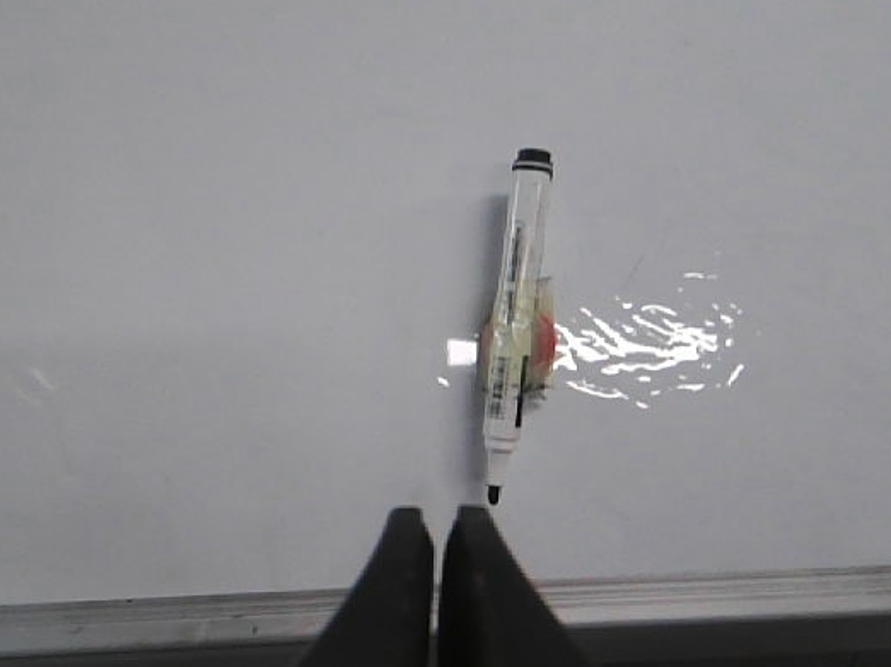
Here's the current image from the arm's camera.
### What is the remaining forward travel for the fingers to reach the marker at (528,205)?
215 millimetres.

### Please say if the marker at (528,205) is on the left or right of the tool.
Right.

